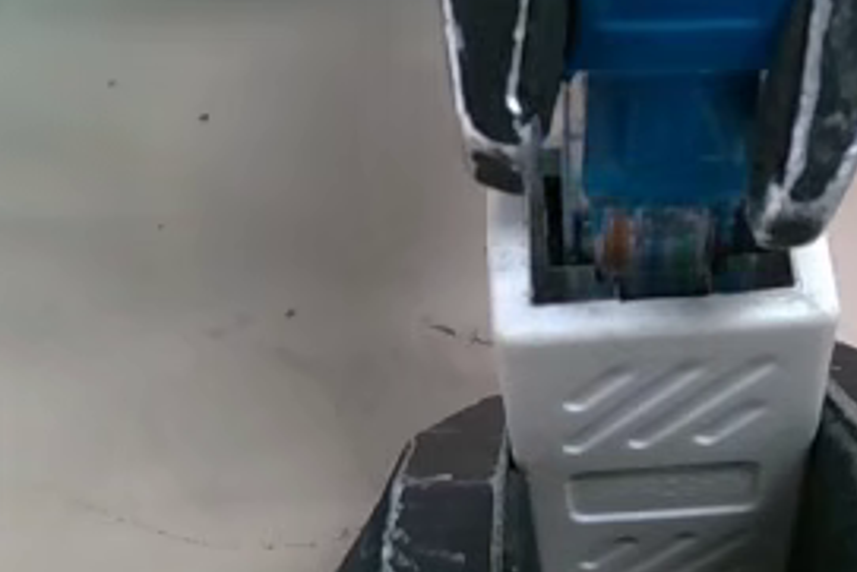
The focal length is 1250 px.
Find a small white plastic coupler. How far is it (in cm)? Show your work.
Location: (662, 444)
Edge pixels: (504, 404), (820, 404)
Size in the image = 820 - 504 = 316 px
Physical size ~ 2.0 cm
Distance from the camera = focal length * physical size / size in the image = 1250 * 2.0 / 316 = 7.9 cm
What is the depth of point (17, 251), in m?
0.12
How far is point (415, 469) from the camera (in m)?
0.08
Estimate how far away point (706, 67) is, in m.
0.07
